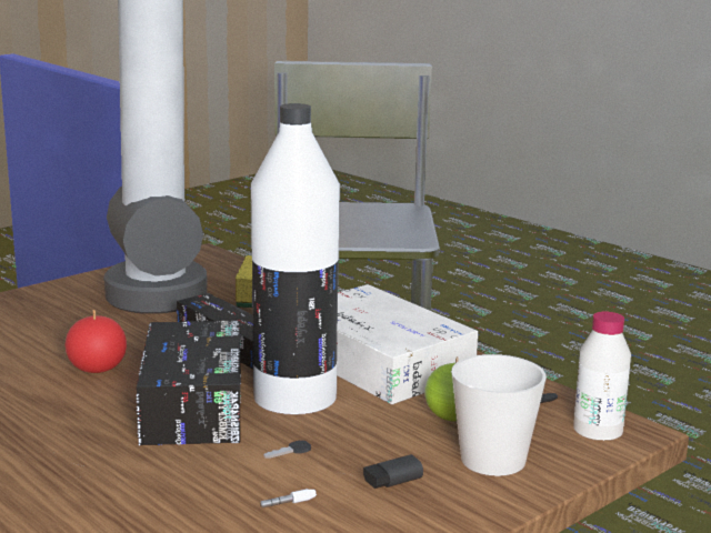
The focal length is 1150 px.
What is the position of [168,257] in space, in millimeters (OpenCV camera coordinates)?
(-233, -12, 1436)

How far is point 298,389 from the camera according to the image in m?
1.18

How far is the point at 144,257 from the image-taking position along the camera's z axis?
1.42 metres

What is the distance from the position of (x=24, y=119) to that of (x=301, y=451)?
73.46 inches

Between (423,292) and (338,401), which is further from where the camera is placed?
(423,292)

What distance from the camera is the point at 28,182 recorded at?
279.7 cm

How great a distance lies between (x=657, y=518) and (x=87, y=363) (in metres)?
1.67

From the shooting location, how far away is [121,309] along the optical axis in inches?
57.21

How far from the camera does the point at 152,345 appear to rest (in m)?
1.19

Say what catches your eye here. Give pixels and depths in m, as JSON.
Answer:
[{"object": "bottle", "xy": [602, 379], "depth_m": 1.124}, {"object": "cup", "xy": [496, 414], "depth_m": 1.043}, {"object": "plug", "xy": [393, 472], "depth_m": 1.043}, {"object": "box", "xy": [394, 343], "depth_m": 1.230}]

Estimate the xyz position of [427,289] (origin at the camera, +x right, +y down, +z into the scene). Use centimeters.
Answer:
(17.8, 5.7, 286.8)

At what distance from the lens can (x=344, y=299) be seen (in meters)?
1.35

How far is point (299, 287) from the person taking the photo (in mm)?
1143

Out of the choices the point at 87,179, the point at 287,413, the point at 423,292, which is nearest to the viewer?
the point at 287,413

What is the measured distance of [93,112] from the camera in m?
2.50

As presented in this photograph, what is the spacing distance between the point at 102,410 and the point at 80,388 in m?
0.06

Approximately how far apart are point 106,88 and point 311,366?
1435 mm

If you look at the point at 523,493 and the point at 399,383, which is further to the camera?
the point at 399,383
